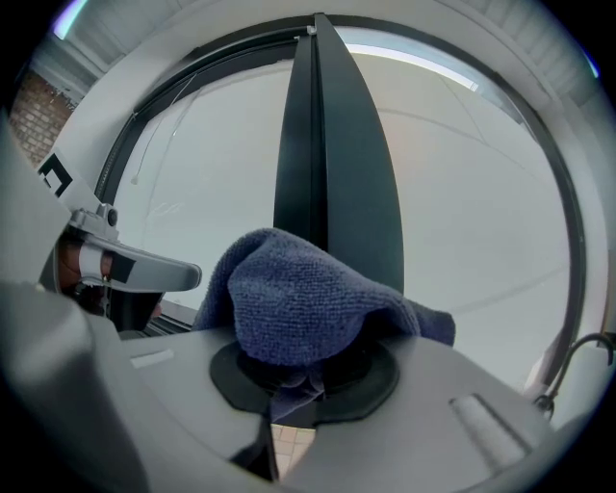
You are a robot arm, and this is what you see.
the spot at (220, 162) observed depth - 10in
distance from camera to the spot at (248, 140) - 10in
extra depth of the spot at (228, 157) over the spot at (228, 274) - 7in
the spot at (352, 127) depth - 5in
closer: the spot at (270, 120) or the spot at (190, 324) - The spot at (190, 324)
